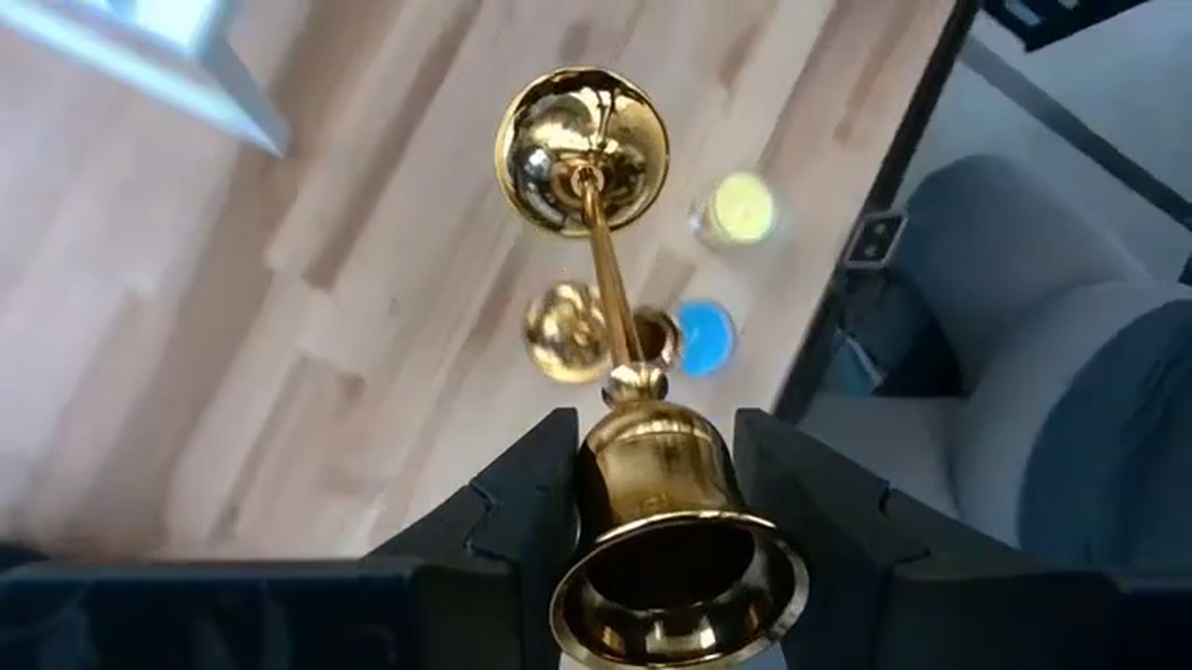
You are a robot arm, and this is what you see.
[request] I'm curious how wide the blue candle is.
[reply] The blue candle measures 0.036 meters across.
[request] the depth at the blue candle?
[reply] From where the picture was taken, the blue candle is about 0.405 meters away.
